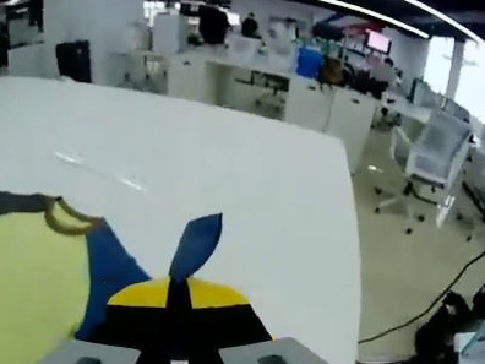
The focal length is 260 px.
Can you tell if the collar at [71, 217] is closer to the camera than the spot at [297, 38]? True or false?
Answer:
true
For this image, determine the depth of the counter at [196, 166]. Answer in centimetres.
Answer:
Looks like 62.9 centimetres.
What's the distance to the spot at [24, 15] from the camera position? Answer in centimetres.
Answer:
Looks like 318.4 centimetres.
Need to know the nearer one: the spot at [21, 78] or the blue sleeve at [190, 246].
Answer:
Going with the blue sleeve at [190, 246].
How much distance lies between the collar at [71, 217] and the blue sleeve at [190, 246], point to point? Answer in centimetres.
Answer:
Roughly 38.6 centimetres.
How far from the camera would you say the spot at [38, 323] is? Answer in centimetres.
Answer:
It's roughly 22.7 centimetres from the lens.
